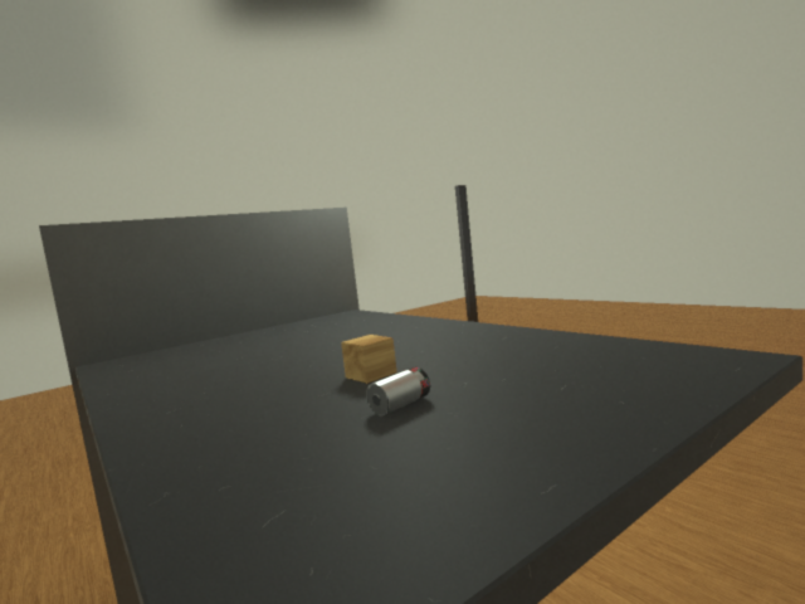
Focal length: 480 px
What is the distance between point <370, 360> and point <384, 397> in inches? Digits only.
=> 5.0
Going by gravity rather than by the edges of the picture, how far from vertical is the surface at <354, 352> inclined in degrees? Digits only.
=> 0
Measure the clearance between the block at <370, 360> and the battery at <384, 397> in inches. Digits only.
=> 3.0
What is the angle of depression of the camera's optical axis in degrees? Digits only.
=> 8
